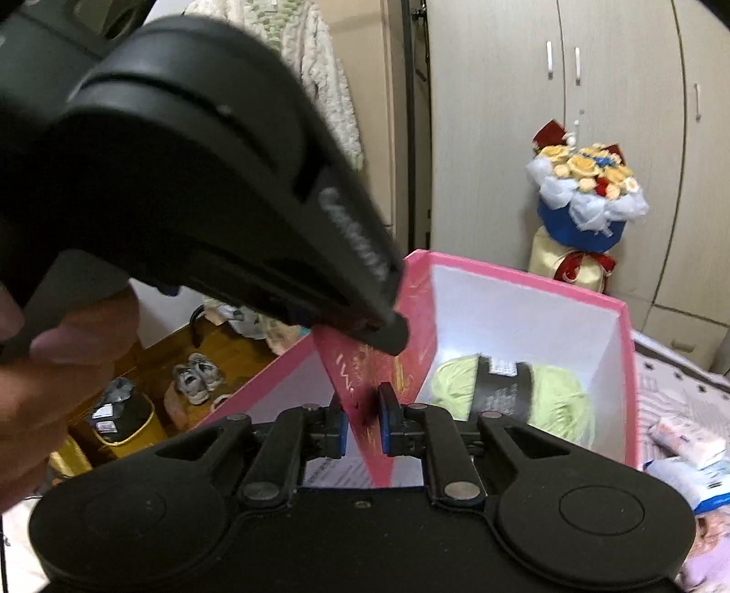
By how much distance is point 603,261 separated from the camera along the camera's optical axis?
0.58 m

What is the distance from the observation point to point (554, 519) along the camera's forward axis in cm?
4.2

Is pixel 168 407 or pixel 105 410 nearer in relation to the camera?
pixel 105 410

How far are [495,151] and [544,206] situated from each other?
0.27 metres

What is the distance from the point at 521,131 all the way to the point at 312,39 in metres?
0.65

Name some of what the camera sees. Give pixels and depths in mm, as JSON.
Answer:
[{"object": "card", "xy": [365, 360], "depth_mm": 135}, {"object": "yarn", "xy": [560, 397], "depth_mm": 201}, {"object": "box", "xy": [524, 278], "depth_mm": 272}]

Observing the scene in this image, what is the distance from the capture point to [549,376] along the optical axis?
215 mm

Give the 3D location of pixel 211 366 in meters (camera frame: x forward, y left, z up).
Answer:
(1.274, 0.604, -0.201)

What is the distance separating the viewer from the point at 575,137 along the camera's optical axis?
1.737 ft

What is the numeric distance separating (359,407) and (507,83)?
2.924 feet

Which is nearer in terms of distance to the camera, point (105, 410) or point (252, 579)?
point (252, 579)

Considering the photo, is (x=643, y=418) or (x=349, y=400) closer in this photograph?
(x=349, y=400)

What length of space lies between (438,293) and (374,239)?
10.99 inches

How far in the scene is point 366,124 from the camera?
3.239 ft

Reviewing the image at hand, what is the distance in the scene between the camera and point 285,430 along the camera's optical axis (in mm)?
84

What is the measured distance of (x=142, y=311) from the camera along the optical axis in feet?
4.09

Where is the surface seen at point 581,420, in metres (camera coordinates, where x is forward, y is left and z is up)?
(0.193, -0.154, -0.072)

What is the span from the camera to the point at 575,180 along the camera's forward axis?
0.49 metres
